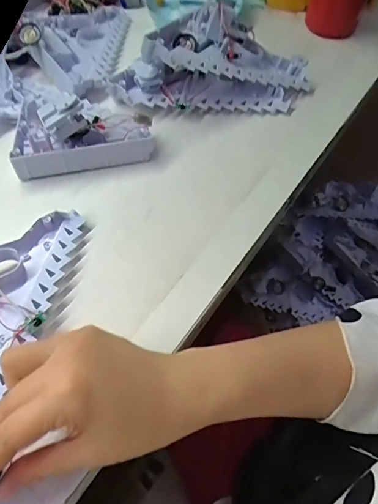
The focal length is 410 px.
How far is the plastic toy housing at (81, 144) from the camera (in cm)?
40.0
